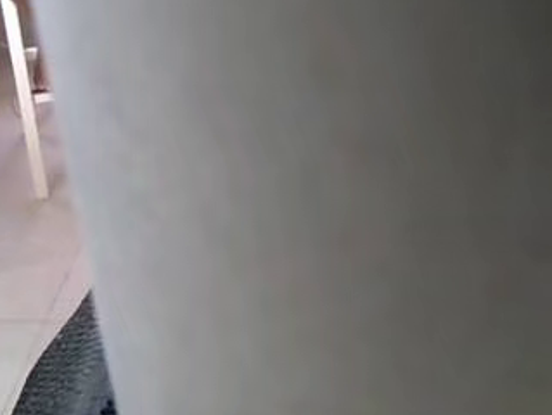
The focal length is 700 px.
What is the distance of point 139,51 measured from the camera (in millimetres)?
61

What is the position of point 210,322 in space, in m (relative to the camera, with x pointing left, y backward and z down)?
(0.006, -0.067, 0.011)

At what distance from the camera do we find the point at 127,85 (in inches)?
2.51

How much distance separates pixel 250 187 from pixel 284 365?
17 mm

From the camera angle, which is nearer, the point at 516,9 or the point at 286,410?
the point at 516,9

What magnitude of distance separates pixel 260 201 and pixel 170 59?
0.047 feet

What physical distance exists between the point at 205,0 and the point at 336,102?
1.5cm

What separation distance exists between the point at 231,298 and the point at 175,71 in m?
0.021

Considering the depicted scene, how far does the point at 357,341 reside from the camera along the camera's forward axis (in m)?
0.062

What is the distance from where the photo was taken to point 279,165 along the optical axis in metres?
0.060

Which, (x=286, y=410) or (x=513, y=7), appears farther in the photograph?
(x=286, y=410)

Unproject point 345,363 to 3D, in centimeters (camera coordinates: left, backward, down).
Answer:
(-0.6, -6.3, 1.3)

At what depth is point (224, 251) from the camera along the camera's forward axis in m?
0.065

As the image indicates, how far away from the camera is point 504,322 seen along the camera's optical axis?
0.060 metres

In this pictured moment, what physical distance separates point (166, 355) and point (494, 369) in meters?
0.030

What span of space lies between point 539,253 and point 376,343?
0.015m

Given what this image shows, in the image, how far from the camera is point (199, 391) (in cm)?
6.8

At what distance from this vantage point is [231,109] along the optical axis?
0.196 feet

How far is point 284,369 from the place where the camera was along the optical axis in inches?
2.60

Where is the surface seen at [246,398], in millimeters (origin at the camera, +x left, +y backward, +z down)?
(3, -67, 17)
